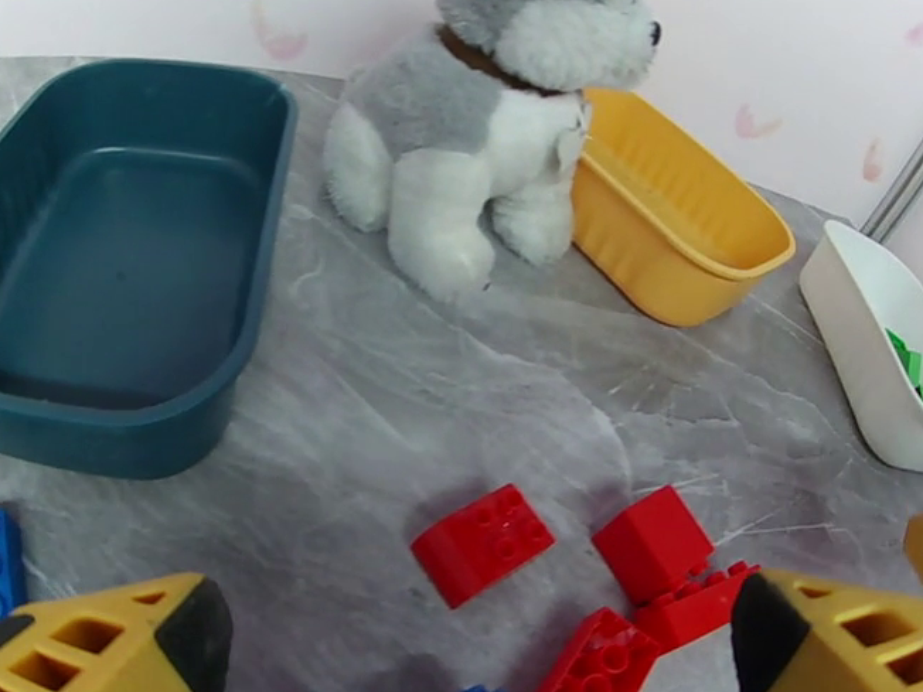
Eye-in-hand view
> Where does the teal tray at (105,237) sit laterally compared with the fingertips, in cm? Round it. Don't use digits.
Twenty-one centimetres to the left
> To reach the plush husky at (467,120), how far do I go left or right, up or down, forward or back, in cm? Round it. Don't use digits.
One centimetre to the left, four centimetres up, twenty-three centimetres forward
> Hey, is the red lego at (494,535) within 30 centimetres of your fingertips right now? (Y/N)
Y
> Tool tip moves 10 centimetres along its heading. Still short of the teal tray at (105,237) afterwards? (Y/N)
Y
